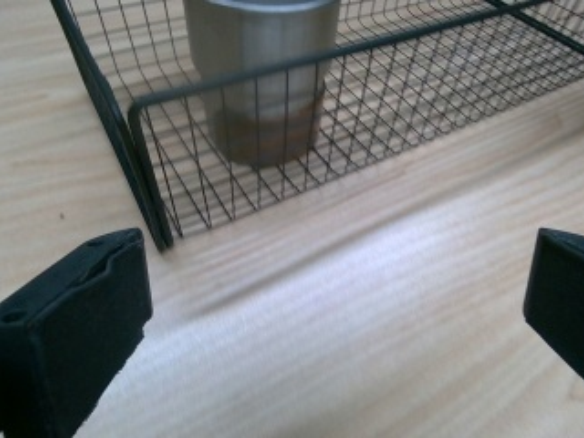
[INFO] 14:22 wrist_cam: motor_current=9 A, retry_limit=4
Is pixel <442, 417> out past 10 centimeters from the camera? yes
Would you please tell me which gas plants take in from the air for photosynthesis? Plants take in carbon dioxide for photosynthesis.
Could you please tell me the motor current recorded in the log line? The recorded motor current is 9 A.
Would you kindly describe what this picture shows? A silver metal cup stands in a dark wire mesh basket on a pale wood-grain surface, with two black gripper fingers at the edges of the view.
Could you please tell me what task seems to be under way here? The gripper seems to be either picking a metal cup out of a wire basket or placing it there.
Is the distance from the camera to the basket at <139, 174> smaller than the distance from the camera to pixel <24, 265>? yes
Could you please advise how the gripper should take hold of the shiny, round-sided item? Grip its sides gently, keeping it upright
